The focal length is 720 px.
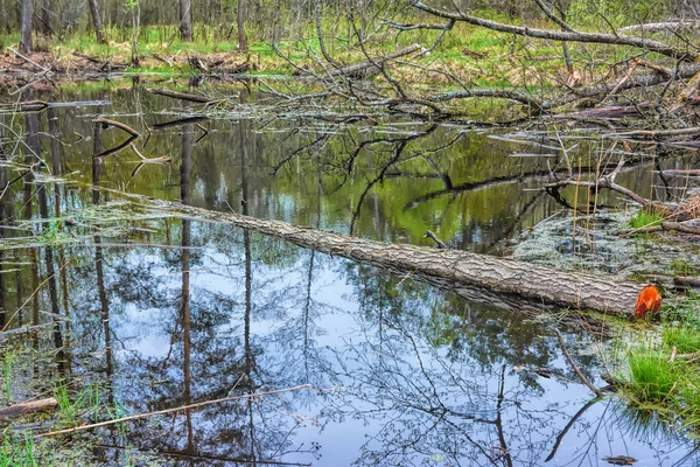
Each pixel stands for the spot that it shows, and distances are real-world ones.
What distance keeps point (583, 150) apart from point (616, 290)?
21.3 feet

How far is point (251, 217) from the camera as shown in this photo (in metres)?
6.06

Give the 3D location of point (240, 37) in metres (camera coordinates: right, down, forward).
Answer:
(-3.74, -6.70, 24.53)

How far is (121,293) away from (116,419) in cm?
194

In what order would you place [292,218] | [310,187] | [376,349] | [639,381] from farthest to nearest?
[310,187], [292,218], [376,349], [639,381]

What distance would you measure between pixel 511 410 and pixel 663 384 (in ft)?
2.19

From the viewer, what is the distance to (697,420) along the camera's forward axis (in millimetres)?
2945

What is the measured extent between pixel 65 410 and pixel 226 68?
21.2 metres

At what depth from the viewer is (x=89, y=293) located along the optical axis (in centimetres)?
459

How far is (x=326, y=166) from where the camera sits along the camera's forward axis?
368 inches

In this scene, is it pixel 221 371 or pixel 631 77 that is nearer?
pixel 221 371

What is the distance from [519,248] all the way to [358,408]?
2794mm

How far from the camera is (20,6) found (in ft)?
96.1

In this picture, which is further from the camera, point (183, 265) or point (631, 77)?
point (631, 77)

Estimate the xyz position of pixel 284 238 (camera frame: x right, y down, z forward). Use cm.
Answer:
(-53, 4, 574)

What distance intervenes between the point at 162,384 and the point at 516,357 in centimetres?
180

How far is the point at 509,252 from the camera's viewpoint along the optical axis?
5.62 meters

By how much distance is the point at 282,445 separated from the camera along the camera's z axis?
293cm

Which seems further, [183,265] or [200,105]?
[200,105]

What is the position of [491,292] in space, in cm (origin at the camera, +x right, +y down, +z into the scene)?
(92, 38, 464)

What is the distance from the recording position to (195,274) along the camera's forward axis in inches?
201

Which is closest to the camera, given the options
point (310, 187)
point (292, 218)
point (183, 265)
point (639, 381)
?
point (639, 381)

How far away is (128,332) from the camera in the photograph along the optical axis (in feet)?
13.3
